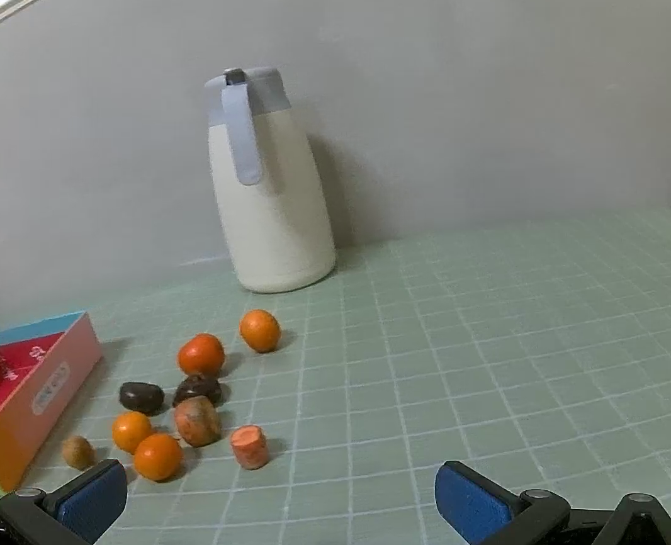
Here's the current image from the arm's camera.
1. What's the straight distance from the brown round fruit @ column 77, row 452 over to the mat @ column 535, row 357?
about 35.2 cm
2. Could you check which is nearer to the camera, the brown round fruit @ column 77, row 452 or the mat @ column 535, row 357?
the brown round fruit
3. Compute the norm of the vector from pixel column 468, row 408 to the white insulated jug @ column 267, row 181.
about 31.5 cm
